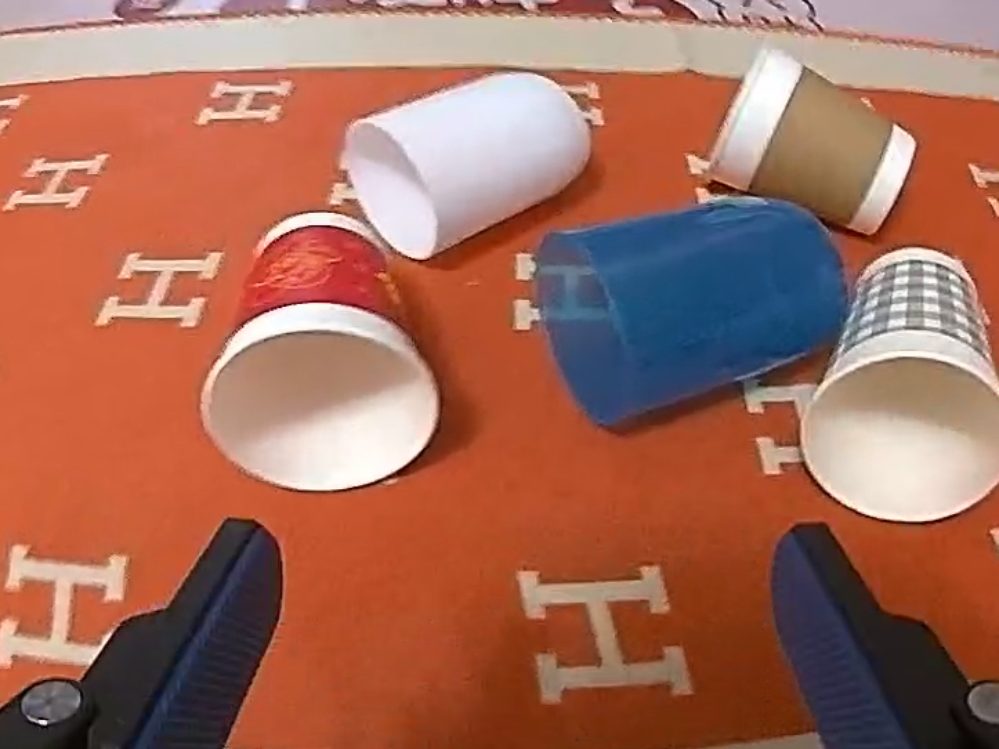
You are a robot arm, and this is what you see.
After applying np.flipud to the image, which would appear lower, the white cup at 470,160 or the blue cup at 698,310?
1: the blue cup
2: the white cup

2: the white cup

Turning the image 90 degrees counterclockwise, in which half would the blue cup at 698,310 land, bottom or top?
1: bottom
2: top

2: top

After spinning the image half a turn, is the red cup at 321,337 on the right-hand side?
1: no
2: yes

2: yes

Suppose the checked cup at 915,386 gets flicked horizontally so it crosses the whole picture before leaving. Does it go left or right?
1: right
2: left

2: left

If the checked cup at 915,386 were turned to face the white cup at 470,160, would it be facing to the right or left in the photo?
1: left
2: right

1: left

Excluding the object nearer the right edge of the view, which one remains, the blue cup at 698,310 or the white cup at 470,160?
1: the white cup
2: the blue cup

1: the white cup

